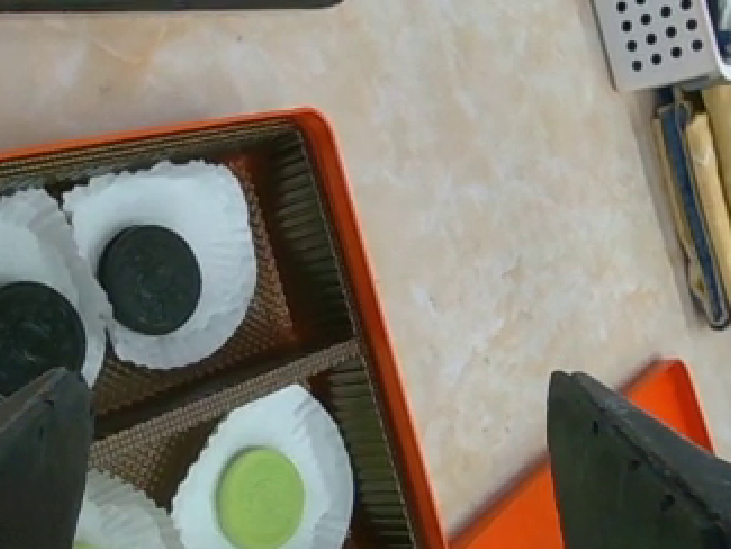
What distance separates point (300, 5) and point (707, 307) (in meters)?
0.444

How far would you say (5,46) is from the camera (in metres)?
0.383

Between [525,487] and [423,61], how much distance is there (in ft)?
0.843

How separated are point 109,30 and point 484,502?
328 mm

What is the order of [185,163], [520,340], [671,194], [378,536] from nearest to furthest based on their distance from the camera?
[185,163] → [378,536] → [520,340] → [671,194]

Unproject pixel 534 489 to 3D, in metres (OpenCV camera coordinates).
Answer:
(0.099, 0.127, 0.583)

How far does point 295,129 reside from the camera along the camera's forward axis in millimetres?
429

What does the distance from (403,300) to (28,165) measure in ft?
0.814

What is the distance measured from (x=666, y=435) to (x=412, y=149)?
0.451m

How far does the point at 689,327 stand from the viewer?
77.3cm

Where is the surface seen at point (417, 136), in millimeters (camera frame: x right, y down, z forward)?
(29, -80, 564)

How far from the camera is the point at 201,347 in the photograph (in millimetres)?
413

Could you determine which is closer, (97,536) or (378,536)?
(97,536)

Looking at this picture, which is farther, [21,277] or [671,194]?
[671,194]

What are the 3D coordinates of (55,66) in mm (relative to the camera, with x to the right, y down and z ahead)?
(-130, -87, 398)

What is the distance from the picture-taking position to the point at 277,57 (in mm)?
493

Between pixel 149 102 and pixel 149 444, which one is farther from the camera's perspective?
pixel 149 102

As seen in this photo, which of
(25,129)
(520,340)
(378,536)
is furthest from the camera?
(520,340)

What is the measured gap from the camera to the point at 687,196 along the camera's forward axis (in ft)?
2.494

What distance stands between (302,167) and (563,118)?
30.6 cm

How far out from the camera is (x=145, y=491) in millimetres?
385

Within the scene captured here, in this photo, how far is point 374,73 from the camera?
1.789 feet

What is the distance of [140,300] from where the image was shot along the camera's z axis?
1.292 ft
